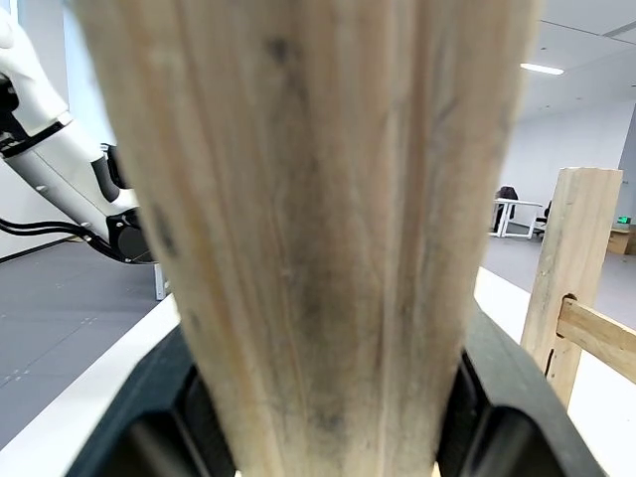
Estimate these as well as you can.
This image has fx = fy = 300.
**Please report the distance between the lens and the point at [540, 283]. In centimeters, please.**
24.5cm

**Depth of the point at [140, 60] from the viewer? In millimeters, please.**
64mm

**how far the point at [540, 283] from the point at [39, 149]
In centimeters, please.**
44.1cm

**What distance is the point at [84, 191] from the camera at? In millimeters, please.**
291mm

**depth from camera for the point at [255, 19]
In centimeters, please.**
6.1cm

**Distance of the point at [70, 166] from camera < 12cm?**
No

